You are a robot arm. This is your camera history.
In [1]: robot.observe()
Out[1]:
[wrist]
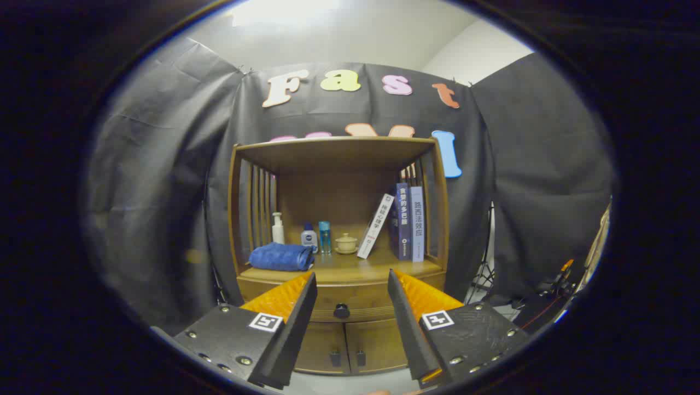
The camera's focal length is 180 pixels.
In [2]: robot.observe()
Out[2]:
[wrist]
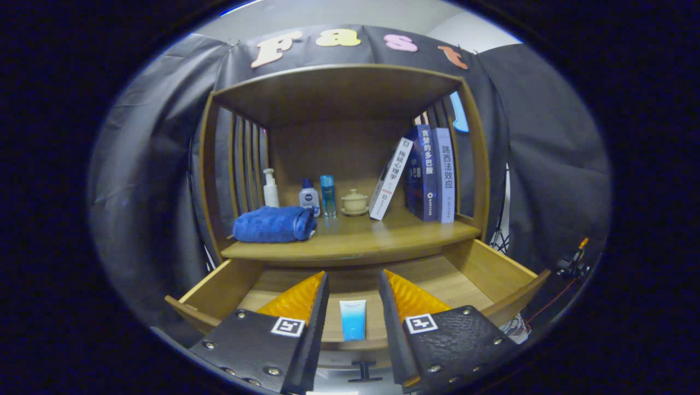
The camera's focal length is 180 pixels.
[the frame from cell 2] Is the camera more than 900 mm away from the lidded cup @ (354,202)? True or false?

False.

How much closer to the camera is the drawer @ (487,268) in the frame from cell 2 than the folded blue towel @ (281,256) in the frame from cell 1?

188 mm.

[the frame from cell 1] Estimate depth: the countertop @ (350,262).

533 mm.

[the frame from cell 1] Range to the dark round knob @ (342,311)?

306 mm.

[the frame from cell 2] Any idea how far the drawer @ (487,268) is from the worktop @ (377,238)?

229 mm.

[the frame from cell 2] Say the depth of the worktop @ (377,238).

332 mm.

